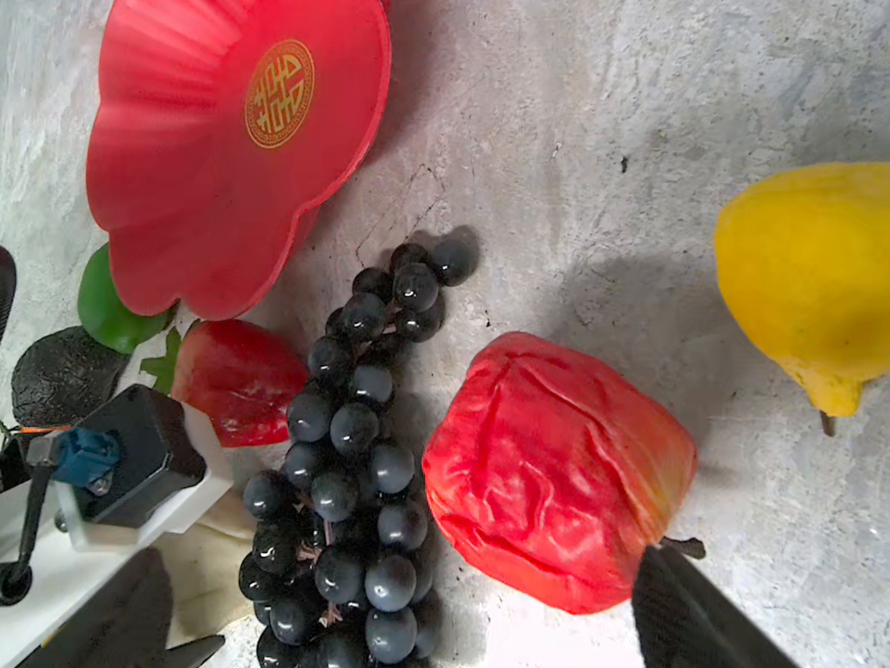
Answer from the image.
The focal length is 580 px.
(1) Suppose someone nudged the green lime farther from the gripper. In the camera's view, would it shift left or right?
(a) left
(b) right
Solution: (a)
(2) Making a collage where they overlap and the real depth order is kept, which of the strawberry near (240, 380) or the yellow pear goes in front?
(a) the strawberry
(b) the yellow pear
Solution: (b)
(3) If someone said the green lime is farther from the camera than the yellow pear, would they be wrong or right?
(a) right
(b) wrong
Solution: (a)
(4) To tow the wrinkled red apple farther from the yellow pear, which way should the robot drag it, right or left?
(a) right
(b) left
Solution: (b)
(5) If a lamp at the camera lit two equally pale objects, which would get less light, the green lime or the wrinkled red apple?
(a) the wrinkled red apple
(b) the green lime
Solution: (b)
(6) In a sideways sweep starting at the far right edge of the camera view, does the gripper line up with the green lime after or before its current spot?
(a) before
(b) after
Solution: (b)
